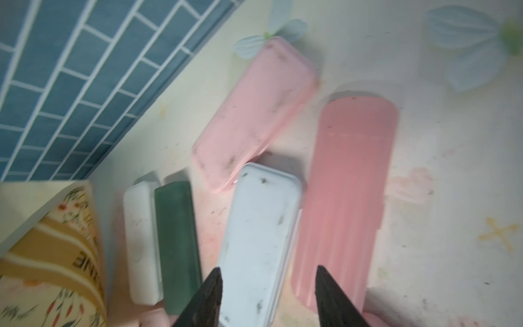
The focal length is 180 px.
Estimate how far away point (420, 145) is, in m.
0.18
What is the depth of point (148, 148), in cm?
40.2
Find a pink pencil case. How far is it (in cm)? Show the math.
Location: (276, 85)
Edge pixels: (200, 172), (301, 55)
Apparent size = sqrt((301 - 200)**2 + (172 - 55)**2) = 155 px
True size ~ 19.9 cm
Distance from the camera = focal length * true size / apparent size = 180 * 19.9 / 155 = 23.1 cm
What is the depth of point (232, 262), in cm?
23.7
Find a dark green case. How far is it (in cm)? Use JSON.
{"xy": [173, 199], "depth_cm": 30.6}
